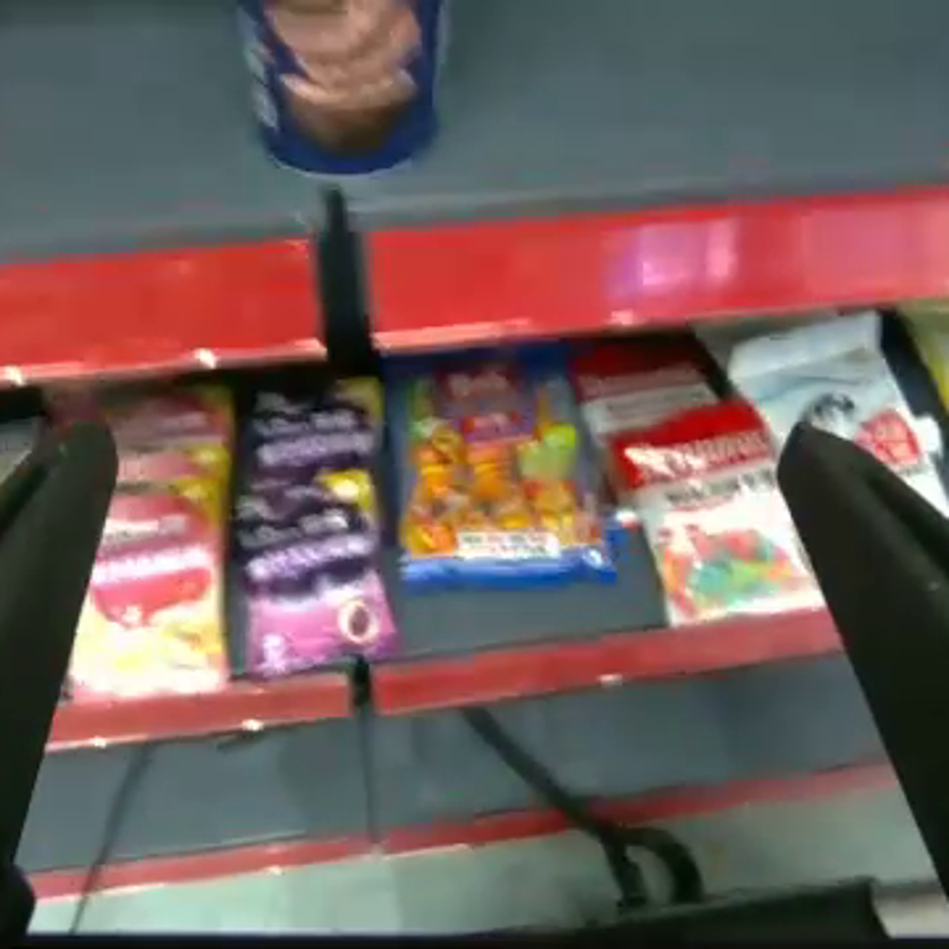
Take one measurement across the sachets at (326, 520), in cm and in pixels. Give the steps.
Physical size ≈ 11.5 cm
Endpoints: (230, 527), (380, 517)
Size in pixels = √((380 - 230)² + (527 - 517)²) = 150 px
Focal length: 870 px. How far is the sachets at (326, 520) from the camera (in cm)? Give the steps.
Distance = focal length × physical size / size in pixels = 870 × 11.5 / 150 = 66.7 cm
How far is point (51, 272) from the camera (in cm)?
27.6
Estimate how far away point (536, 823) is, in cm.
97.2
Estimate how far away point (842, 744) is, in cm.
99.8
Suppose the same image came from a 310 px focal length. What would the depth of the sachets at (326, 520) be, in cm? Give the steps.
Distance = focal length × physical size / size in pixels = 310 × 11.5 / 150 = 23.8 cm
